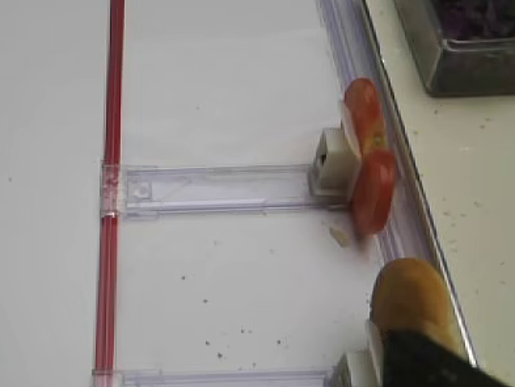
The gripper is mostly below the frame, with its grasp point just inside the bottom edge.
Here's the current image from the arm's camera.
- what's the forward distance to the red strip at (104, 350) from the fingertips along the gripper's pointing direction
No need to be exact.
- Roughly 172 millimeters ahead of the tips.
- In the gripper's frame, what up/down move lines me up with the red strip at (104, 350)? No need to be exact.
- It's 102 millimeters down.
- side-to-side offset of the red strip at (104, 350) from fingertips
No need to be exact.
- Probably 30 millimeters to the left.
